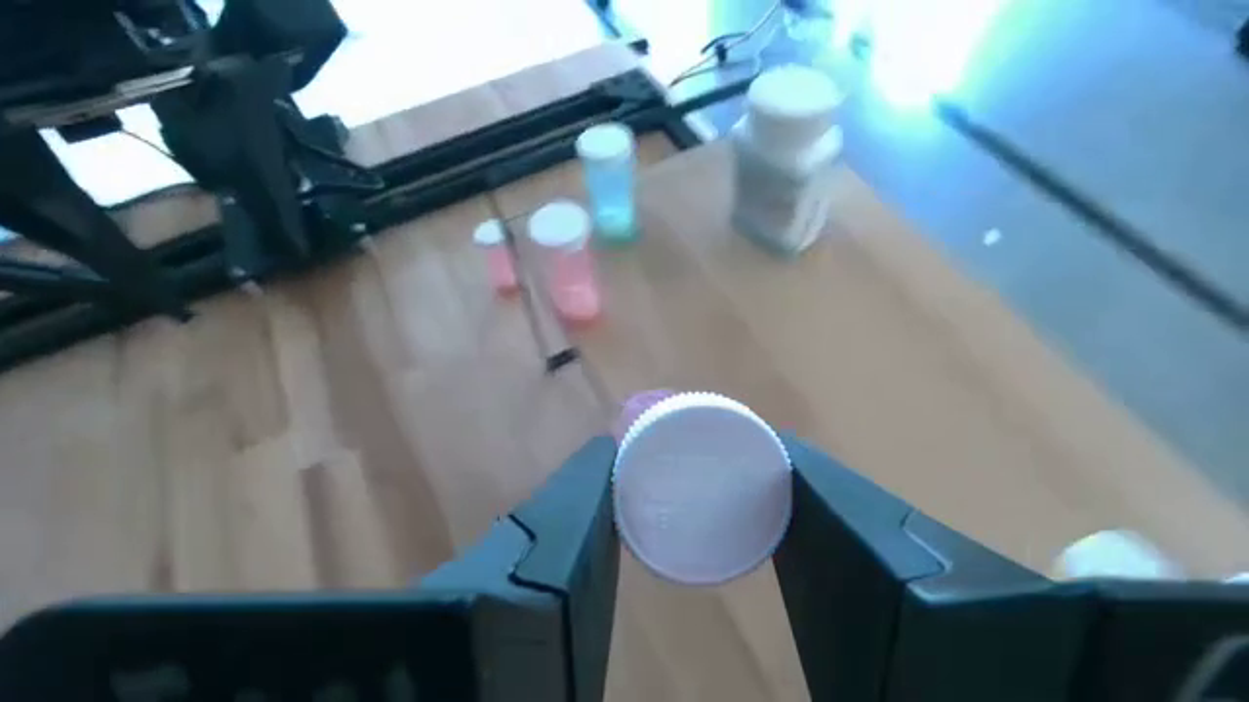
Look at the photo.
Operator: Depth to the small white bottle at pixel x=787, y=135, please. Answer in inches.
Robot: That's 11.3 in.
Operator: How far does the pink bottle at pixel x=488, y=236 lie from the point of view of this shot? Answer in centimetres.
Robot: Roughly 49.6 cm.
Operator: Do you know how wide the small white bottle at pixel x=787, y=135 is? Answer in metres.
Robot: Just about 0.047 m.
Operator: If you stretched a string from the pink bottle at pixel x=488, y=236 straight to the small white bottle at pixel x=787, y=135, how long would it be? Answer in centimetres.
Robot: 28.0 cm
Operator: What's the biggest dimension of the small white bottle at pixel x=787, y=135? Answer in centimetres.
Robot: around 8.7 cm
